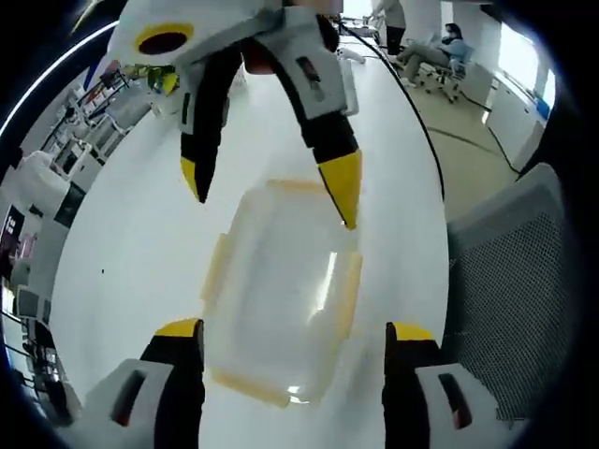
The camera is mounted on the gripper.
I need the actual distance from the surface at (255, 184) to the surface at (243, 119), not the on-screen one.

22.4 cm

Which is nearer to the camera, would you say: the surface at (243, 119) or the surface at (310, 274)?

The surface at (310, 274)

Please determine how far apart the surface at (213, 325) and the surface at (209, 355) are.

4.1 cm

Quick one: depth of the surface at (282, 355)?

17.8 cm

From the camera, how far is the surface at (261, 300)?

21.0 cm

